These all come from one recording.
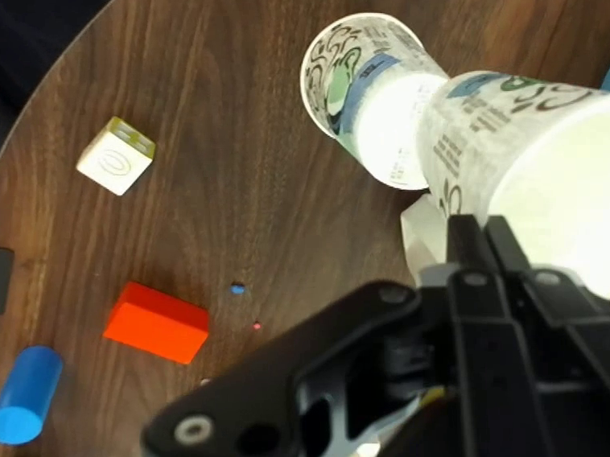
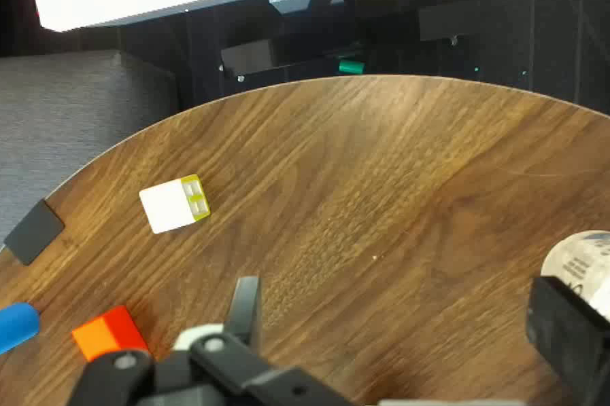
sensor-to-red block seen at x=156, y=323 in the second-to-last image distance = 39.3 centimetres
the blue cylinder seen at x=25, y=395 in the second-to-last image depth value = 36.8 centimetres
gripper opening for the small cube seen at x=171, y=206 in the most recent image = 4.0 centimetres
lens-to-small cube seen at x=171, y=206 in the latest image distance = 32.5 centimetres
